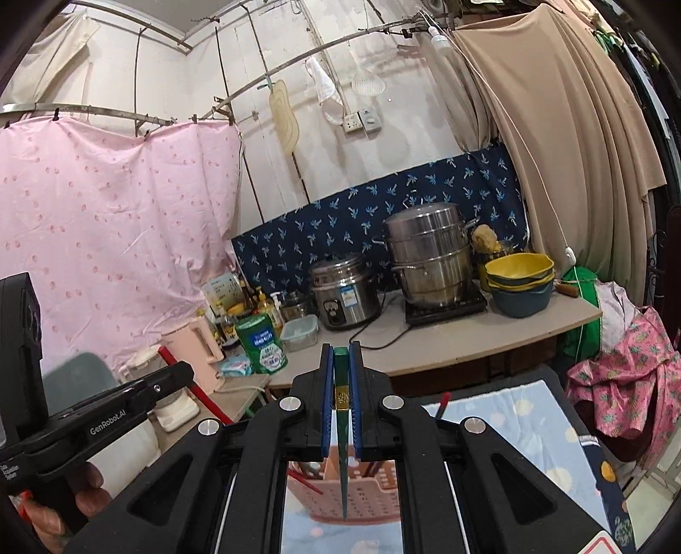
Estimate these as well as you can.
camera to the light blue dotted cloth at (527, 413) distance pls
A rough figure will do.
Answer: 377 mm
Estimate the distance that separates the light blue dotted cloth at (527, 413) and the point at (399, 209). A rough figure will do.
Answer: 932 mm
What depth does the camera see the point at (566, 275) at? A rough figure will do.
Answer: 831 mm
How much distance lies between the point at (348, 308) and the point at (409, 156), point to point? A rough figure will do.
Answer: 775 mm
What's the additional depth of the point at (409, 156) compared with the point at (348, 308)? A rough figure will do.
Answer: 152 mm
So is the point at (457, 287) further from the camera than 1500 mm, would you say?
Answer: No
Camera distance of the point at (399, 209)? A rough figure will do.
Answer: 1095 mm
